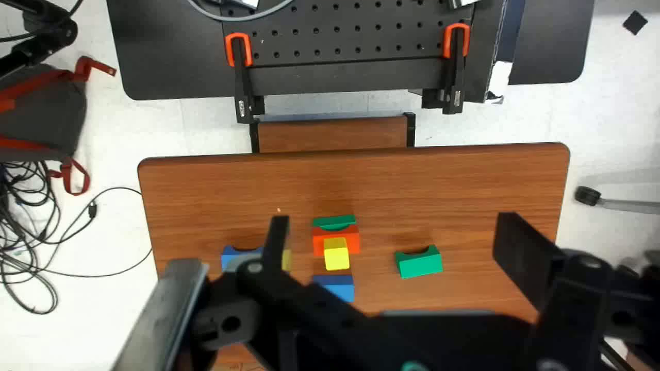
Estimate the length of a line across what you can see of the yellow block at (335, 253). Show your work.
Actual size ≈ 4.0 cm
Opposite edges: (334, 237), (337, 269)
Apparent size = √((337 - 334)² + (269 - 237)²) = 32 px
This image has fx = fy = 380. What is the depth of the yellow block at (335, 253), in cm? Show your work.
Depth = focal length × actual size / apparent size = 380 × 4.0 / 32 = 47.5 cm
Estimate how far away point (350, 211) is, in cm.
53.8
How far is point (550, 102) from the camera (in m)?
1.196
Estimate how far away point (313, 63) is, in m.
0.499
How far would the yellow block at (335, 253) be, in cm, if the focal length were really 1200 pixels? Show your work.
Depth = focal length × actual size / apparent size = 1200 × 4.0 / 32 = 150.0 cm
